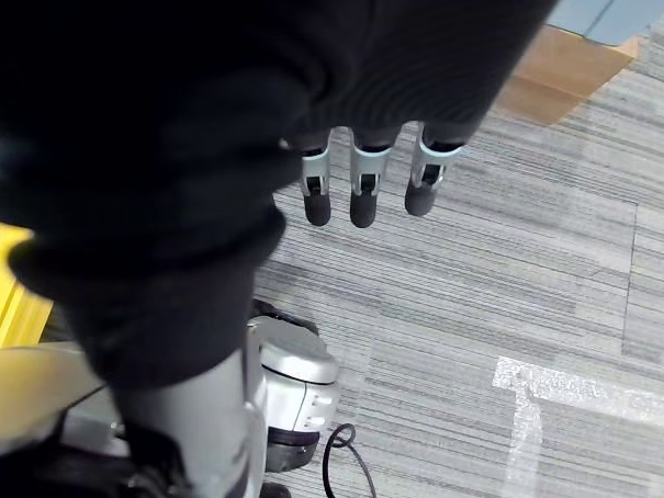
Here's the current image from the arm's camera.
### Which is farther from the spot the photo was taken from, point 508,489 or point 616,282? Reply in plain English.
I'd go with point 616,282.

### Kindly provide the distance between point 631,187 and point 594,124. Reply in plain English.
Best guess: 15.4 cm.

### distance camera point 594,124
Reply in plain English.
Its depth is about 78.9 cm.

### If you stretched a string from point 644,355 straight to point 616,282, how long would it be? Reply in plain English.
Estimated: 14.9 cm.

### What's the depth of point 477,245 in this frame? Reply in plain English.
It's roughly 70.1 cm from the lens.

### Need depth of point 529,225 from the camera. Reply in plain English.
It's roughly 72.3 cm from the lens.

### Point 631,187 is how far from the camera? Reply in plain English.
76.8 cm, roughly.

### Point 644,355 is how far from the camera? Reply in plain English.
Its depth is about 68.9 cm.

